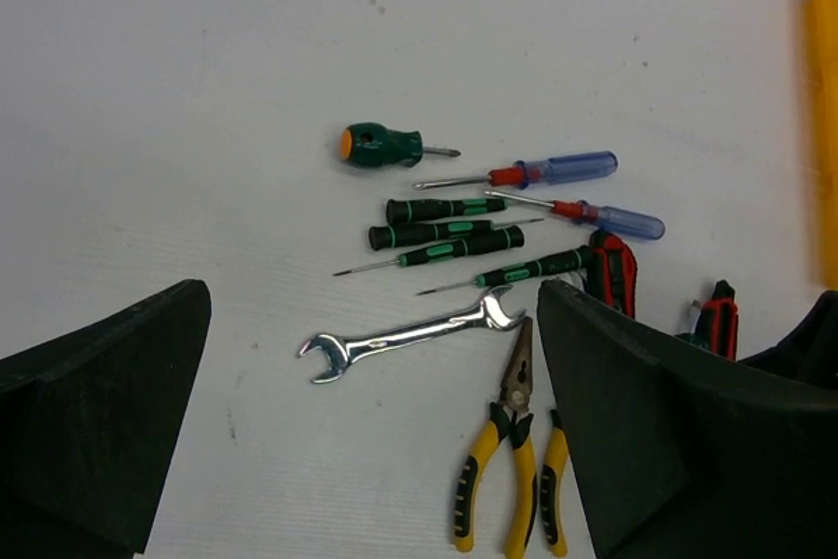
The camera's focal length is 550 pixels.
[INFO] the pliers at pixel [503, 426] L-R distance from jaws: right 8 centimetres
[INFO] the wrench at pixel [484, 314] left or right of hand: right
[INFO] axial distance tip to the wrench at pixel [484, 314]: 12 centimetres
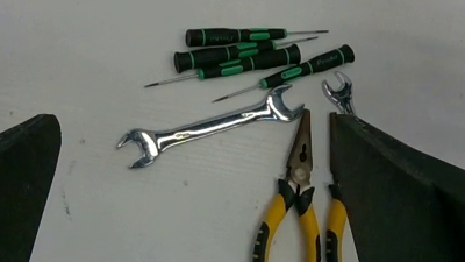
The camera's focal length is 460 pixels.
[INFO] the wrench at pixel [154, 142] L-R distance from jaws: left 4 centimetres
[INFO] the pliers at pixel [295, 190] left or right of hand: right
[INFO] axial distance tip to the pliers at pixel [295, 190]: 9 centimetres
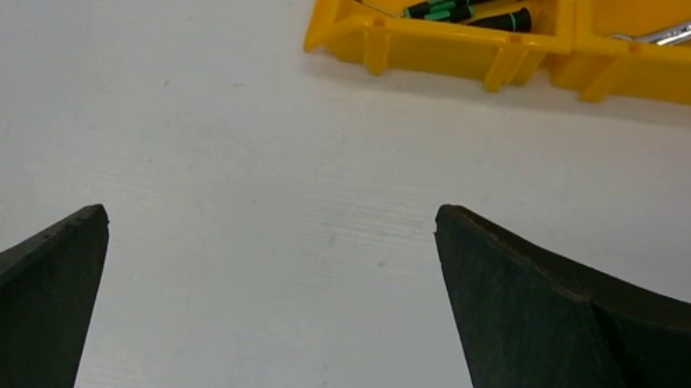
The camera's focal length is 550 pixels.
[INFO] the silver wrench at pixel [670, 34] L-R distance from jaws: right 30 centimetres
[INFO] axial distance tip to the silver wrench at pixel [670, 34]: 24 centimetres
